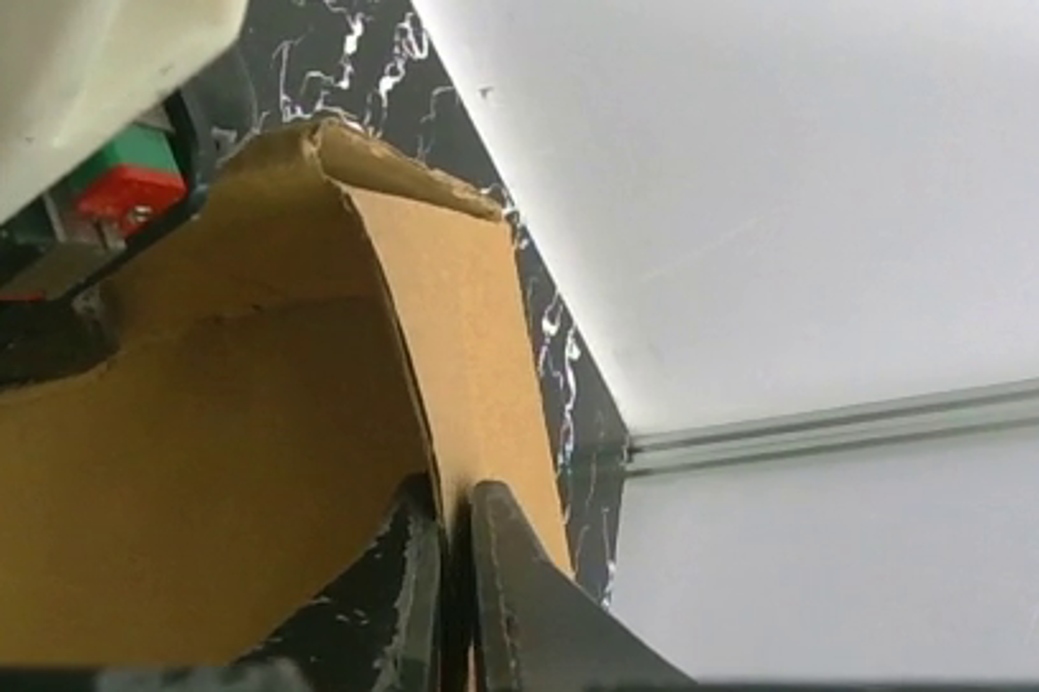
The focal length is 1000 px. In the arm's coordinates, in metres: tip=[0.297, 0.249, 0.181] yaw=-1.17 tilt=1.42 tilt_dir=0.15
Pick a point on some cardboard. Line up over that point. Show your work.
Cardboard: pixel (133, 512)
Spot straight below the gripper: (126, 555)
Offset right in the picture: about -0.001 m
Offset up in the picture: about 0.008 m
Picture right, in the arm's axes = (cos(yaw), sin(yaw)) = (cos(-1.17), sin(-1.17)) = (0.390, -0.921)
Picture up, in the arm's axes = (-sin(yaw), cos(yaw)) = (0.921, 0.390)
Move = offset right * picture right + offset up * picture up = -0.001 * (0.390, -0.921) + 0.008 * (0.921, 0.390) = (0.007, 0.004) m
Goal = tip + move = (0.297, 0.249) + (0.007, 0.004) = (0.304, 0.253) m
Length of the move = sqrt(0.007^2 + 0.004^2) = 0.008 m
Already lined up (within 0.02 m)? 0.008 < 0.02, so yes
